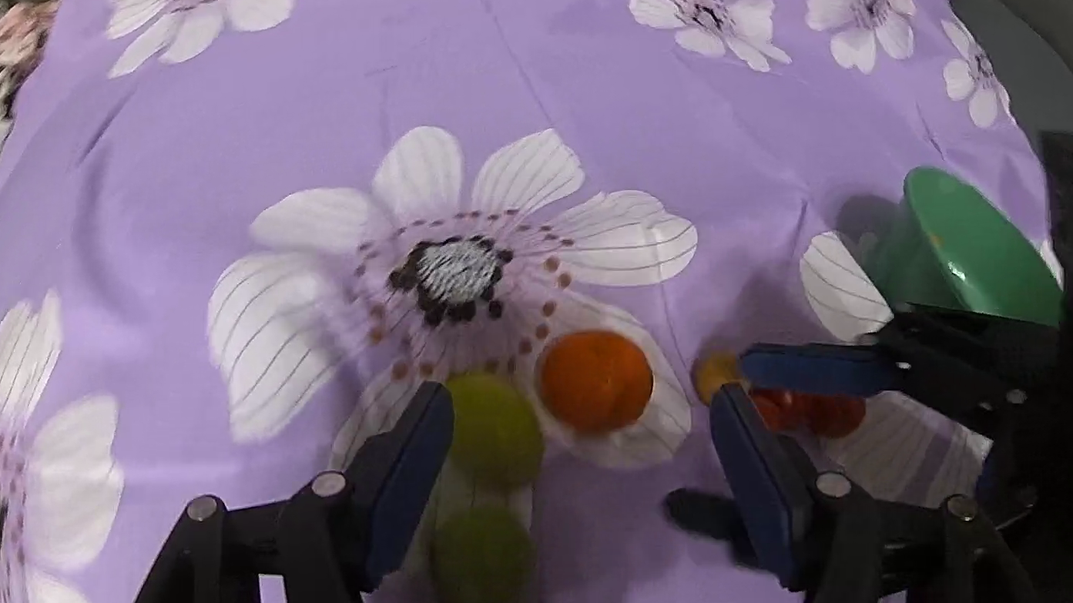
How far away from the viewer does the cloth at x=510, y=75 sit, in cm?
33.0 centimeters
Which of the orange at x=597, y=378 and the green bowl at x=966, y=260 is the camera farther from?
the green bowl
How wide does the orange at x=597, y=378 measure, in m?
0.044 meters
